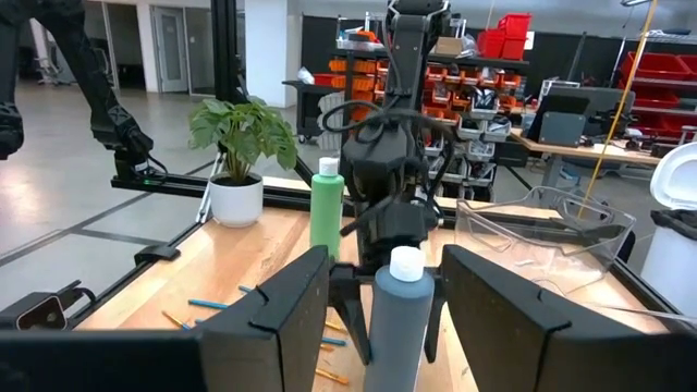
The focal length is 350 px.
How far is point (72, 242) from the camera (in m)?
2.260
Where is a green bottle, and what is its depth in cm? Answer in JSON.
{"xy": [328, 181], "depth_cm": 51.7}
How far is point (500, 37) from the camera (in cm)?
203.9
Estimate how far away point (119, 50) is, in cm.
534.4
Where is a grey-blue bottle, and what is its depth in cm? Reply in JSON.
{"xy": [403, 284], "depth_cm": 28.0}
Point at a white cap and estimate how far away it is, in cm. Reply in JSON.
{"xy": [407, 257], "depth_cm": 28.2}
